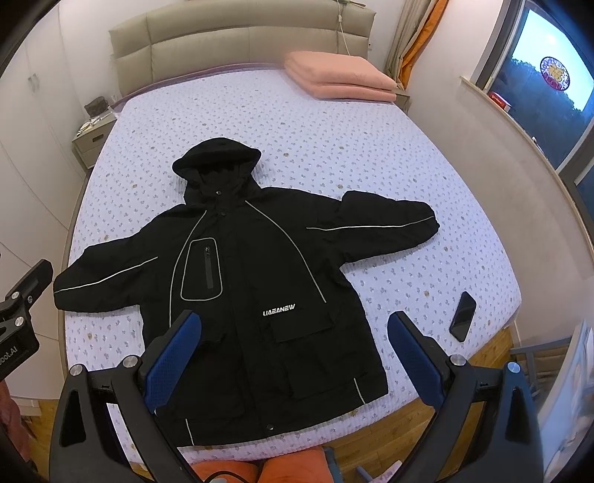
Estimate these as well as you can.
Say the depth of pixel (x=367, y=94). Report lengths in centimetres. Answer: 112.4
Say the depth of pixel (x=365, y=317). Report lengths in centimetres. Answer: 57.6
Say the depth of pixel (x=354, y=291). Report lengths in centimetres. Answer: 59.9
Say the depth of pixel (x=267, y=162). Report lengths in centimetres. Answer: 79.2
